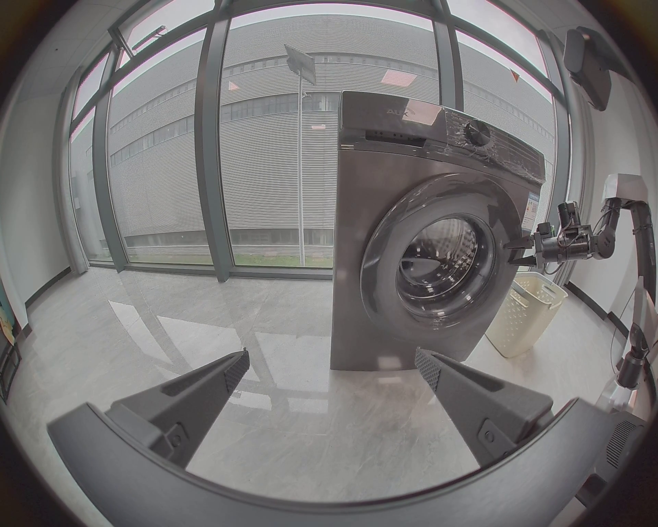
What's the distance between point (174, 184) and point (172, 294), in centimetres?
80.0
What's the distance to point (214, 254) from the camera position, in centimetres?
107.7
Guess how far point (174, 184) is from the lens. Answer in centimetres.
97.7
I wonder if point (459, 292) is further away from the camera than point (277, 210).
no
